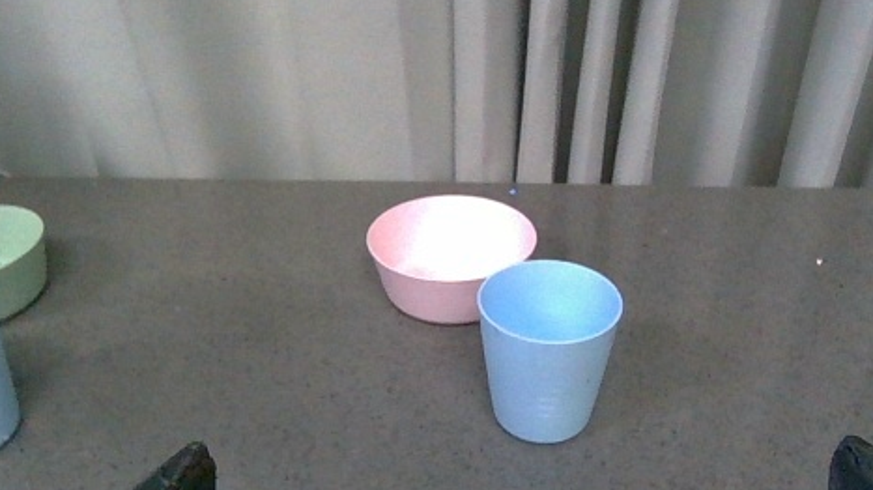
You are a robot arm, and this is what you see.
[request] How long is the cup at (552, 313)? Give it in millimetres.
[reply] around 103 mm
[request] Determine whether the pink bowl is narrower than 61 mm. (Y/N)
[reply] N
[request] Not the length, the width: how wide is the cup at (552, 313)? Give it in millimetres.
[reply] around 65 mm
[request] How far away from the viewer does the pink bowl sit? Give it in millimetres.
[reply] around 577 mm
